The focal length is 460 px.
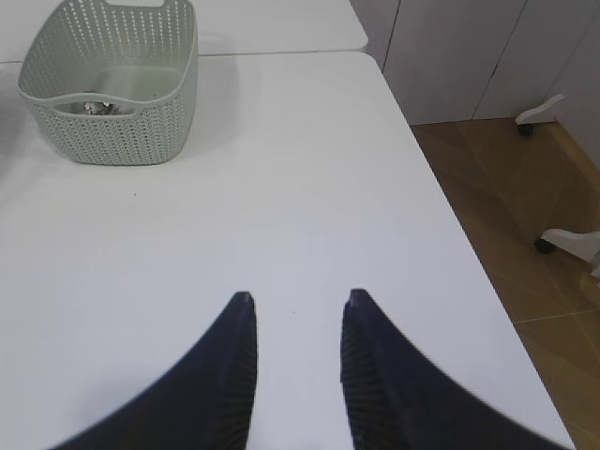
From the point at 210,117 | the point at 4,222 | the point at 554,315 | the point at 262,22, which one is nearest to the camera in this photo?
the point at 4,222

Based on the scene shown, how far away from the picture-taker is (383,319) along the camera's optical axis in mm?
99

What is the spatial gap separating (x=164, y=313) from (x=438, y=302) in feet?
0.773

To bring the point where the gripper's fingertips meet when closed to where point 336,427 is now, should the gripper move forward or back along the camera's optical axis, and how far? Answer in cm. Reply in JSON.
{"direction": "forward", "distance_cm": 21.5}

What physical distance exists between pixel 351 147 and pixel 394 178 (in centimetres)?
6.4

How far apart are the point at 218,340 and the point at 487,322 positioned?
0.362 m

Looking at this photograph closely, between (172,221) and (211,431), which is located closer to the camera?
(211,431)

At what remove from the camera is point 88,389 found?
1.116ft

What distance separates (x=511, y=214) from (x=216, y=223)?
123.9 cm

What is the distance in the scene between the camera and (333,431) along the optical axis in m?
0.334

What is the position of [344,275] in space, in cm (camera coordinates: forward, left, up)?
(41.8, -3.9, -6.2)

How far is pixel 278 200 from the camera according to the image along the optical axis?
1.547 ft

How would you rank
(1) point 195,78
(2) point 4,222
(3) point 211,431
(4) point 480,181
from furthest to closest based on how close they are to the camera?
(4) point 480,181
(1) point 195,78
(2) point 4,222
(3) point 211,431

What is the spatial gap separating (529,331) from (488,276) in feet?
0.567

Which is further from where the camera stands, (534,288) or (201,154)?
(534,288)

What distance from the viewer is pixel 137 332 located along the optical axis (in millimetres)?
371

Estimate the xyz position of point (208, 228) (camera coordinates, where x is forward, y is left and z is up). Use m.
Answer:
(0.441, 0.089, -0.021)

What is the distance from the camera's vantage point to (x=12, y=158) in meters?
0.482

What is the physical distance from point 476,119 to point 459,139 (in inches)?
5.36

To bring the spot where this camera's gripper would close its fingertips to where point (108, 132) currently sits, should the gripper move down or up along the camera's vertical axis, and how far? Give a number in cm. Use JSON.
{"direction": "up", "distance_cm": 9.5}

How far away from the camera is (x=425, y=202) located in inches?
19.02

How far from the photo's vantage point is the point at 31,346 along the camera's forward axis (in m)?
0.357

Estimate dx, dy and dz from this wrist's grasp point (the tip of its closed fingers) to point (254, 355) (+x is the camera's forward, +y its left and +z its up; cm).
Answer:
(-1.3, 1.0, -0.9)

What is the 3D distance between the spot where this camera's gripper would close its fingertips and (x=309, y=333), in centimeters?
27.1

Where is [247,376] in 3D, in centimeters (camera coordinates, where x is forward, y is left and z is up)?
(9.9, 1.2, -3.7)

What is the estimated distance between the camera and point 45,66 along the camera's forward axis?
1.560ft

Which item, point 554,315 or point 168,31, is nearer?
point 168,31
